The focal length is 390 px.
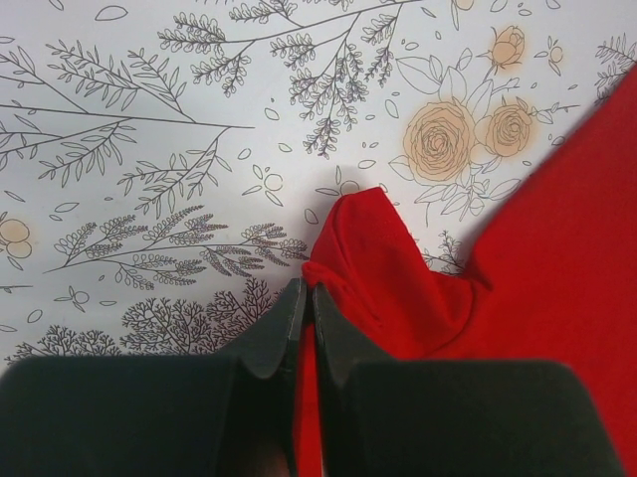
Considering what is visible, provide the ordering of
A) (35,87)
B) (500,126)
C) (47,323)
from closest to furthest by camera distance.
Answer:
1. (35,87)
2. (47,323)
3. (500,126)

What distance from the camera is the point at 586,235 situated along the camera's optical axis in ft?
0.741

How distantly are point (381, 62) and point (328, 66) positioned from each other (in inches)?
0.98

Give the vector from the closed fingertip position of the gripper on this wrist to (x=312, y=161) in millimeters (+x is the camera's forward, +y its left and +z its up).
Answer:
(28, -2, 55)

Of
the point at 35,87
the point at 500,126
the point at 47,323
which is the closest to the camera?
the point at 35,87

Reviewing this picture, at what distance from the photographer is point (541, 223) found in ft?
0.702

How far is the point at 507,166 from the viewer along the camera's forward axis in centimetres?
20.6

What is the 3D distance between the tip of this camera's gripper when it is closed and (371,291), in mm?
51

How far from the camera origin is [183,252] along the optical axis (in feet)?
0.570

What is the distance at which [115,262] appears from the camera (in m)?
0.167

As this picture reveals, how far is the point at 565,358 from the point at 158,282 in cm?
25.6

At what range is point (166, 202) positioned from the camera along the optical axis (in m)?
0.166

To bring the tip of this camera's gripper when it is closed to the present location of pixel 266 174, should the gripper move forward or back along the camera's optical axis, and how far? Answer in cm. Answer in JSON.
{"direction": "forward", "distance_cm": 2.5}

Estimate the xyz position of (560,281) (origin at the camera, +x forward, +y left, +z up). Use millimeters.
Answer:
(230, -149, -24)

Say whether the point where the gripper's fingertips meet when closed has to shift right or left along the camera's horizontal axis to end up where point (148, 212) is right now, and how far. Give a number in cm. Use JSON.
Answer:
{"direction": "left", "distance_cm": 6.7}

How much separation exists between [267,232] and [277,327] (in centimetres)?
9.0

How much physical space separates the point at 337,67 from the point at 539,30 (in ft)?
0.350

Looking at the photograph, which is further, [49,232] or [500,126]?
[500,126]

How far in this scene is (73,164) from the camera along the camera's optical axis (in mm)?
153

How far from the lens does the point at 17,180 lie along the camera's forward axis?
150 millimetres

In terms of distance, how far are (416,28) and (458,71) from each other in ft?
0.095

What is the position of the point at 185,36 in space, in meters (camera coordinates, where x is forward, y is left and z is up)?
(0.151, 0.049, 0.081)

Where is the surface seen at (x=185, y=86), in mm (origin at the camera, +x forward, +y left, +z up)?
(156, 50, 63)

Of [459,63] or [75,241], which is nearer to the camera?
[75,241]

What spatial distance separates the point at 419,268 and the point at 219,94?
11.5 cm

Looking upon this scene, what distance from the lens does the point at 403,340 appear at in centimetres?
20.4

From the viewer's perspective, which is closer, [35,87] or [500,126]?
[35,87]
